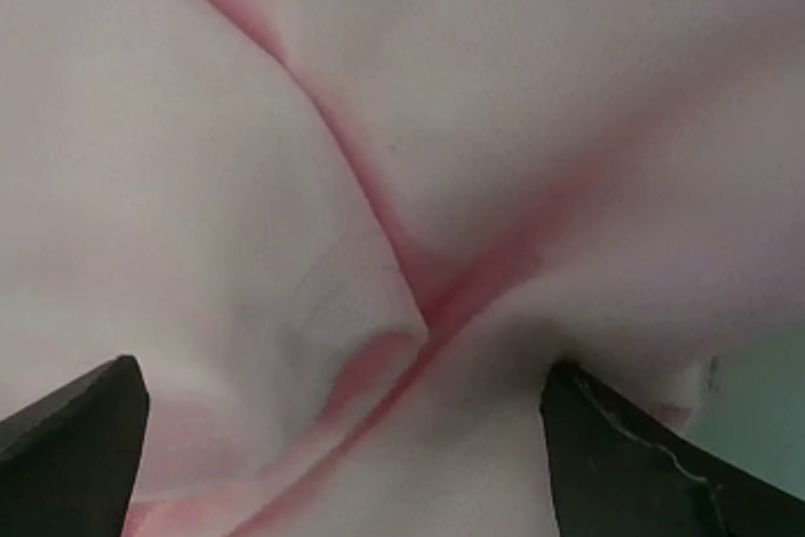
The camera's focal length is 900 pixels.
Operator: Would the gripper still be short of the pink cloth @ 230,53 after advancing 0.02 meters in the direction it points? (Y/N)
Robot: Y
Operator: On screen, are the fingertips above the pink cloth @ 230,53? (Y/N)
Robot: N.
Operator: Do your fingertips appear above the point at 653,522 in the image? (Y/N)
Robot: Y.
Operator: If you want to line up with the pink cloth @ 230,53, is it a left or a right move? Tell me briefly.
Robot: Easy: left.
